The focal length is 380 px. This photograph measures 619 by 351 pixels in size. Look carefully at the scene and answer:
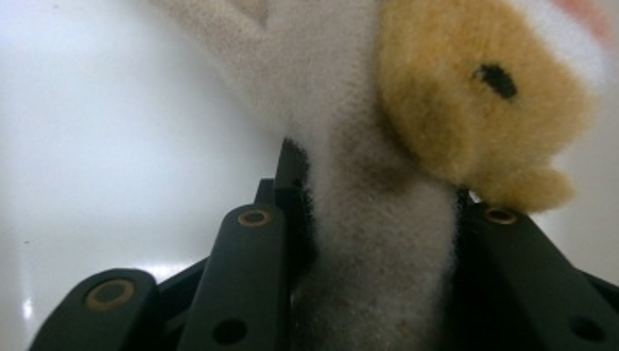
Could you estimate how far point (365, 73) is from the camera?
0.068 m

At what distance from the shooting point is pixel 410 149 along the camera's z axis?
0.069 metres

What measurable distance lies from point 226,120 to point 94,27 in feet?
0.144

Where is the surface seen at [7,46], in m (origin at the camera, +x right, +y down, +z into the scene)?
(-0.081, -0.035, 0.106)

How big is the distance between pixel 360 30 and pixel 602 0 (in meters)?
0.127

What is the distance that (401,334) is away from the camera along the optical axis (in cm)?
7.0

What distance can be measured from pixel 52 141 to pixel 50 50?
0.025m

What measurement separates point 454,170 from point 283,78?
1.66 inches

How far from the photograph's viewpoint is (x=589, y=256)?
14.3 centimetres

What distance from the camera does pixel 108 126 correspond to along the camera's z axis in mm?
112

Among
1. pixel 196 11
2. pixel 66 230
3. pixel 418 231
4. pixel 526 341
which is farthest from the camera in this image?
pixel 66 230

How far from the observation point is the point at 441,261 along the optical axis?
0.070 metres

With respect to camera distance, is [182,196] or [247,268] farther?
[182,196]

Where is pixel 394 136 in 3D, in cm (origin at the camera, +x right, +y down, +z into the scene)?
(1.5, -0.7, 6.9)

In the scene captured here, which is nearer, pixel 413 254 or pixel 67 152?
pixel 413 254

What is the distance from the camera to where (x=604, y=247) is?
0.144 m

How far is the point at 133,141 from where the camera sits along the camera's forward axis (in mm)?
113

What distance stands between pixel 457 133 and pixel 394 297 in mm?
32

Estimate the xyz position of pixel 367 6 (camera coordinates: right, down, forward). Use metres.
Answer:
(0.011, -0.031, 0.069)

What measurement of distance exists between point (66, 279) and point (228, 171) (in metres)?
0.055

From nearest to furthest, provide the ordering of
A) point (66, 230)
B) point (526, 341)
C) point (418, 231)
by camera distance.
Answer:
point (526, 341), point (418, 231), point (66, 230)

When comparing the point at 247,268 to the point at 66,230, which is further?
the point at 66,230

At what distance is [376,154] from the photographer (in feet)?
0.228
